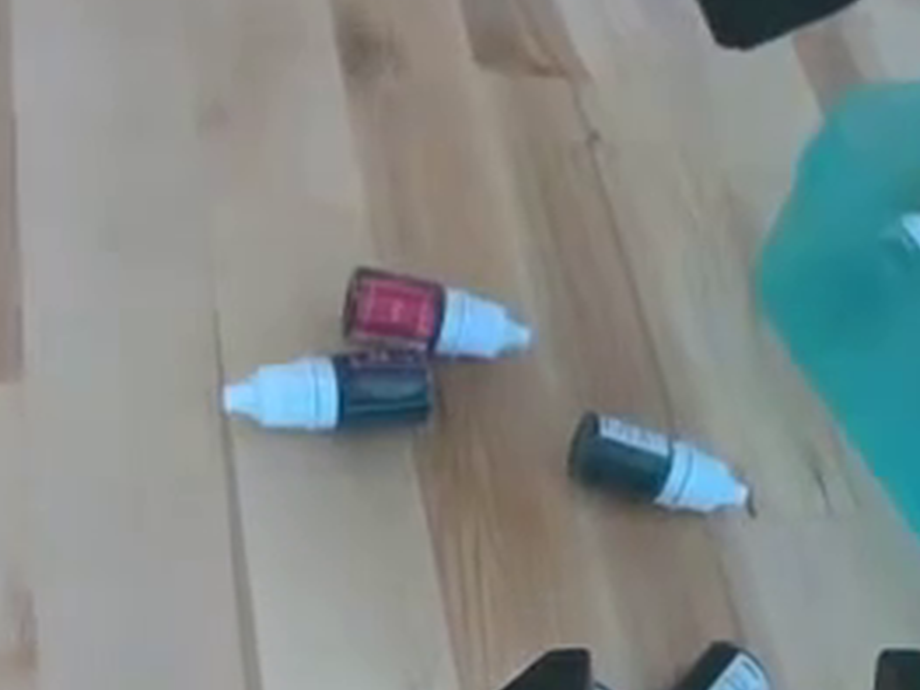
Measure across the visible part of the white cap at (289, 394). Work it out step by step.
Actual size ≈ 2.6 cm
Endpoints: (225, 394), (337, 394)
Apparent size = 337 - 225 = 112 px
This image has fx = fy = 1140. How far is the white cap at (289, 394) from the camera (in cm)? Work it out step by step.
Depth = focal length · actual size / apparent size = 1140 · 2.6 / 112 = 26.5 cm
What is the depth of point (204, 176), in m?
0.304
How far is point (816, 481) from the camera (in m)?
0.336
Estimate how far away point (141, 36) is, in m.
0.318
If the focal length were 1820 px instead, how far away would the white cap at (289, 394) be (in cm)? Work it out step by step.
Depth = focal length · actual size / apparent size = 1820 · 2.6 / 112 = 42.2 cm
